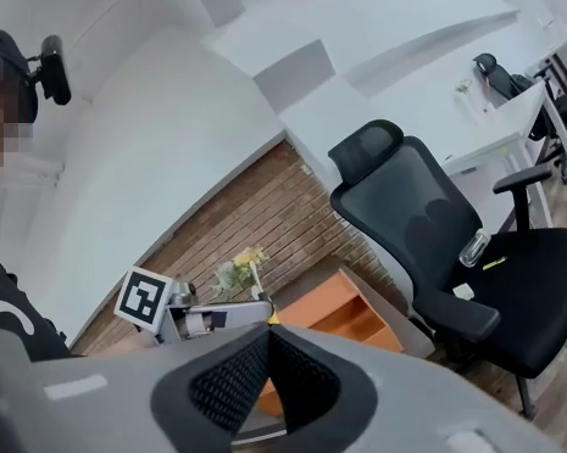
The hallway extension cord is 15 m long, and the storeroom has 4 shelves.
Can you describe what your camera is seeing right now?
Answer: I see a tilted view of a bright white office, with furniture, flowers and a few small items beyond my gripper.
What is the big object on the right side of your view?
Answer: It is a black office chair with armrests and a headrest.
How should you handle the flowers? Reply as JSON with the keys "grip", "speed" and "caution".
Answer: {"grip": "light, low on the stems", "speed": "slow", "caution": "avoid crushing the petals"}
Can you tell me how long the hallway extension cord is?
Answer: 15 m
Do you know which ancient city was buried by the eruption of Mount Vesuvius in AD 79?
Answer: Pompeii was buried by that eruption.
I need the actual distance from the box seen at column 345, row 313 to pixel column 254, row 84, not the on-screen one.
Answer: ~92.9 centimetres
